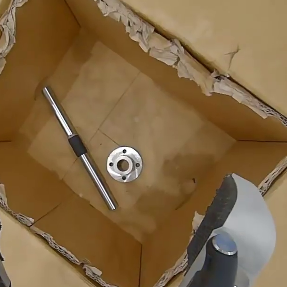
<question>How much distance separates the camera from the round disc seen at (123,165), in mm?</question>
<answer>around 365mm</answer>
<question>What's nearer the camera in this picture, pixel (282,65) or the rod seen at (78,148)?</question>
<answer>pixel (282,65)</answer>
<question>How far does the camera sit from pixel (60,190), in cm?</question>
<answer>around 34.1cm</answer>
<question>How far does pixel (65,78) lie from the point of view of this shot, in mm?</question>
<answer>around 365mm</answer>
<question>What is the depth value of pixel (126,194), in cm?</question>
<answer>around 36.8cm</answer>
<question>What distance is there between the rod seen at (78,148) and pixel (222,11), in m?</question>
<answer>around 0.256m</answer>
